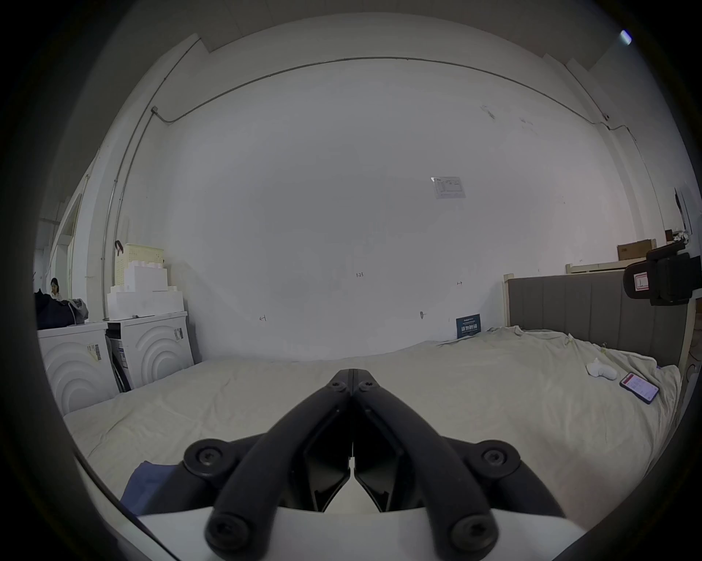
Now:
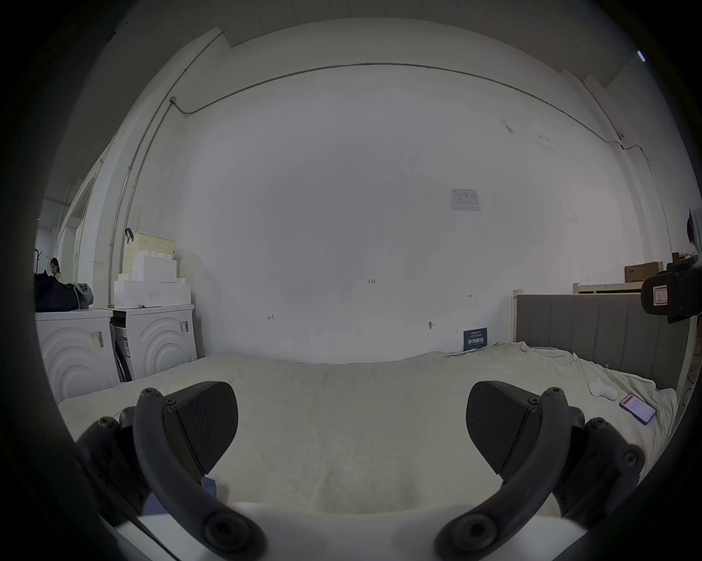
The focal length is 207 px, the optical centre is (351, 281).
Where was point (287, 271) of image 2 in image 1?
[275, 271]
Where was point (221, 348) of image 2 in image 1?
[216, 353]
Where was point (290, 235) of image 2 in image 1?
[275, 234]
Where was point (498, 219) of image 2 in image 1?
[484, 204]
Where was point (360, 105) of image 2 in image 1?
[339, 100]
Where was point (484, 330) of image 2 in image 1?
[477, 316]
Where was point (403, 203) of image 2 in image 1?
[386, 195]
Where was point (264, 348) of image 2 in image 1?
[258, 349]
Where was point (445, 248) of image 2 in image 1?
[431, 237]
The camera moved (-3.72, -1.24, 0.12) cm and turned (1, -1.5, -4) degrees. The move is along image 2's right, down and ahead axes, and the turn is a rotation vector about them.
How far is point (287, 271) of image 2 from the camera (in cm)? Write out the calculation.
Match in image 1: (275, 271)
Lens distortion: small
Corrected for the turn = (275, 271) rotated by (-1, 1.5, 4) degrees = (282, 270)
Disparity in x = 282 - 287 = -5 px, too small to triangulate
Estimated depth ≈ 124.7 cm
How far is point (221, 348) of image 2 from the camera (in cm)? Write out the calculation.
Match in image 1: (216, 353)
Lens distortion: too large to triangulate
Estimated depth ≈ 125.7 cm
